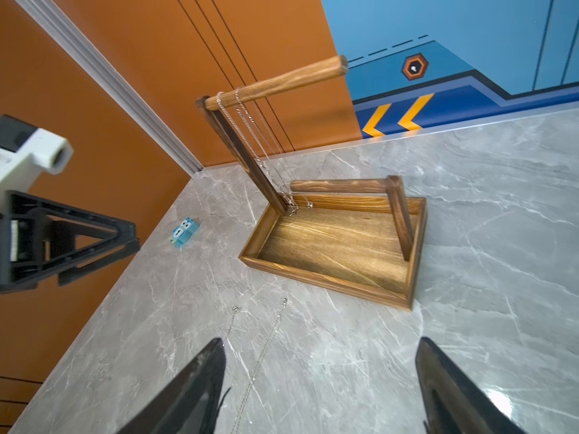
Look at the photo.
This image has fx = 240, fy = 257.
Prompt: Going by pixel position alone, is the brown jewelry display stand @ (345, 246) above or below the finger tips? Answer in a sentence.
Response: In the photo, the brown jewelry display stand @ (345, 246) is above the finger tips.

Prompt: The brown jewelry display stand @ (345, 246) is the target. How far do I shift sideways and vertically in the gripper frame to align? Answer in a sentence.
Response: The gripper should go 4.0 centimetres to the right and 14.4 centimetres down.

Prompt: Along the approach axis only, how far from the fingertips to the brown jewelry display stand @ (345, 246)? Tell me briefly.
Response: That'd be 28.1 centimetres.

